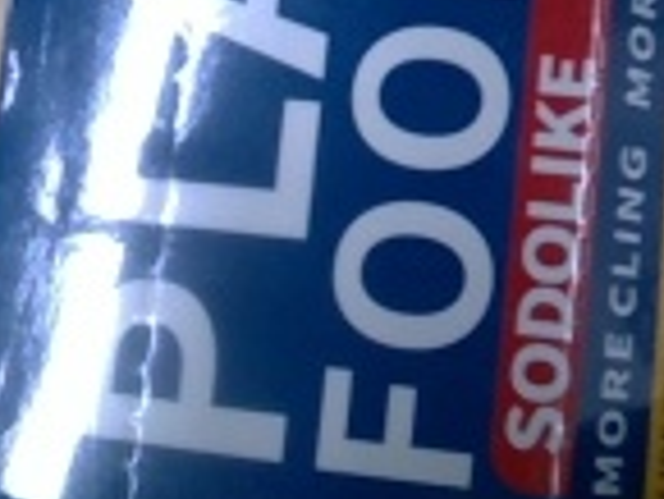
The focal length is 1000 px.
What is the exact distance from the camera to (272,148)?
68 mm

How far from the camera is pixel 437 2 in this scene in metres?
0.068

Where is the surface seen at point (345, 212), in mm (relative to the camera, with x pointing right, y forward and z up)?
(1, 67, 2)

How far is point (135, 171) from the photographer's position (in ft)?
0.224

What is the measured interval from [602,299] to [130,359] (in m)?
0.031

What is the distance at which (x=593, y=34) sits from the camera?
68 millimetres

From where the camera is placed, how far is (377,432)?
0.066m

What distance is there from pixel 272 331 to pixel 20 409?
1.9cm

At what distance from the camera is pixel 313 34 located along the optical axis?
0.224ft

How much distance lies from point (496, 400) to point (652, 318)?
13mm

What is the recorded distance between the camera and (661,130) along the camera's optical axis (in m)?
0.071

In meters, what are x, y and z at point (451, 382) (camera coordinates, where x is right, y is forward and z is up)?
(0.007, 0.066, -0.009)

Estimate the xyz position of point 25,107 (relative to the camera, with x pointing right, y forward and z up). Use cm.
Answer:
(-2.3, 7.1, 1.0)

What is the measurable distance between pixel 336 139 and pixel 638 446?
2.9cm

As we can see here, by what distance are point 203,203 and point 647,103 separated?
30 mm

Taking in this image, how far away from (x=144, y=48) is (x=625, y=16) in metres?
0.032

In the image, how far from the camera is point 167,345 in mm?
67

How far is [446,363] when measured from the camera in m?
0.066
